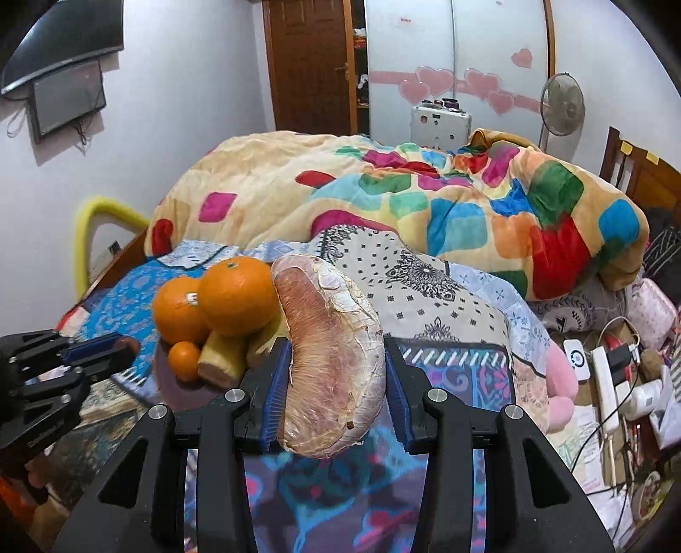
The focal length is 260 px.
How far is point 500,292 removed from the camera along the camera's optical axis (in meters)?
0.37

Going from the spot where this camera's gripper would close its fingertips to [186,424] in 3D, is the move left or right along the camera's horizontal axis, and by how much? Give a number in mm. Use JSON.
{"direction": "left", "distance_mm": 47}

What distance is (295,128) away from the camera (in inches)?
92.18

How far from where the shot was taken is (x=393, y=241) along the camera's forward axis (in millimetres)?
364

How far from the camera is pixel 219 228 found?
1.642 feet

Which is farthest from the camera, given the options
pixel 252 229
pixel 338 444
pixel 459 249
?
pixel 252 229

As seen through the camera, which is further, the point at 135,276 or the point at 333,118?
the point at 333,118

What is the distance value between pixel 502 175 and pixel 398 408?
2.427ft

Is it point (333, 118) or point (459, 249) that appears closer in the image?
point (459, 249)

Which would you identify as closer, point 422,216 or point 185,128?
point 422,216

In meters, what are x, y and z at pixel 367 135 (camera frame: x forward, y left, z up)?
(1.766, -0.267, 1.113)

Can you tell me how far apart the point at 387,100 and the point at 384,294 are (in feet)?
6.10

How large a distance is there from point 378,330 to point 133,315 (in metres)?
0.31

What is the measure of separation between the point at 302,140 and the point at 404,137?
1198 millimetres

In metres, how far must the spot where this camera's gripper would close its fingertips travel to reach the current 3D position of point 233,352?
0.09

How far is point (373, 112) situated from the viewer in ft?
5.29

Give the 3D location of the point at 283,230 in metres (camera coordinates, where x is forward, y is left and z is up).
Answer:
(0.443, 0.084, 0.089)

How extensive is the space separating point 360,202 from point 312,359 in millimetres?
407

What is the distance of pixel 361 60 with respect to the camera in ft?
4.49

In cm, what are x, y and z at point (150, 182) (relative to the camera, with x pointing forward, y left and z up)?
(116.1, 104.4, 57.3)

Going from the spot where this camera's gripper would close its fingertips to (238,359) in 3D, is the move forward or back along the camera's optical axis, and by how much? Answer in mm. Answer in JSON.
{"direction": "forward", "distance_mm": 49}

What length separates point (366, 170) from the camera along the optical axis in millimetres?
658

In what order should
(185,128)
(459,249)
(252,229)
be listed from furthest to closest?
(185,128) → (252,229) → (459,249)

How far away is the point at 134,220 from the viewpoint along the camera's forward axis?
42.58 inches

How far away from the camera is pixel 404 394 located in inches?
3.07

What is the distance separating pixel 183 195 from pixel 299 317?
664mm

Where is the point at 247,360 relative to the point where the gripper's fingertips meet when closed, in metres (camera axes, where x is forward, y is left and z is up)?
(0.052, 0.063, -0.021)
